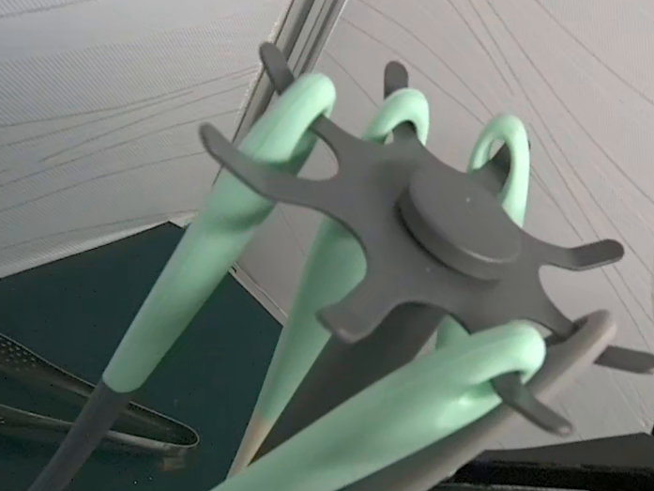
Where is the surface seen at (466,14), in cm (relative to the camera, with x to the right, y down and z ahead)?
(11.9, -18.1, 51.9)

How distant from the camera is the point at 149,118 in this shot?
0.58 metres

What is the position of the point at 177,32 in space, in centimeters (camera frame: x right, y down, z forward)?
(-10.8, -15.5, 53.0)

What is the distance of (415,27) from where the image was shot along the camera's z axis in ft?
1.81

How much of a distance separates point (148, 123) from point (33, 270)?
14.8 centimetres

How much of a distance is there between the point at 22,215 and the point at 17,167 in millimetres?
49

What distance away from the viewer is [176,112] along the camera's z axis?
1.936ft

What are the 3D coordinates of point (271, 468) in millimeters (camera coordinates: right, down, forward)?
(-11, 45, 141)

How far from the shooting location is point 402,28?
1.832 feet

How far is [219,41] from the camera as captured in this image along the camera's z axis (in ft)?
1.87

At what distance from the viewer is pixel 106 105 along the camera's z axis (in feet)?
1.75

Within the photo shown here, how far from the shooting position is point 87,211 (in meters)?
0.60

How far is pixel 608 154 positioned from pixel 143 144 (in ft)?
1.29

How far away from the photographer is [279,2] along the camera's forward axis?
0.58 m

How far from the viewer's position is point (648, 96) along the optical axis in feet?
1.46
